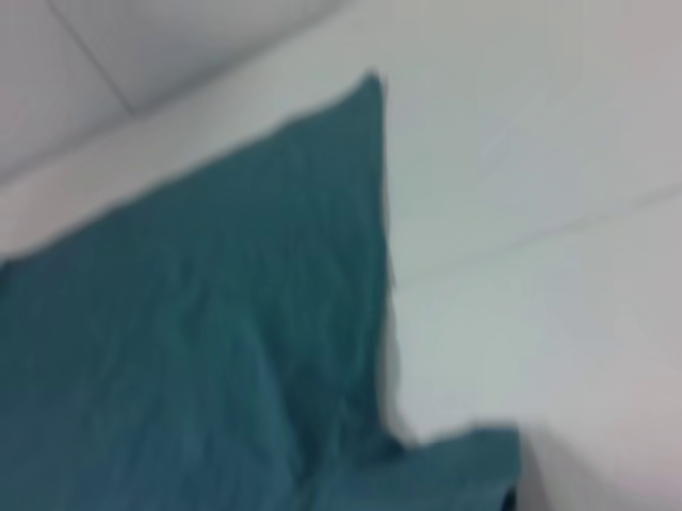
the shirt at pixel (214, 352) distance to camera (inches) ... 18.8
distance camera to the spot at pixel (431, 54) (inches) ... 26.2
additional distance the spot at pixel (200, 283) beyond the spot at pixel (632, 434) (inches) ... 11.0
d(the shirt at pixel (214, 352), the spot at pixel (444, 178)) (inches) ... 8.5
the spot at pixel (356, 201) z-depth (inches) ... 20.9
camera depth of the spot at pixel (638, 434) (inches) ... 11.0
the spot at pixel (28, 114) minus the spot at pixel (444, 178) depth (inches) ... 21.5
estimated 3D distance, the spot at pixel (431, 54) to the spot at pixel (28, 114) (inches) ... 27.7
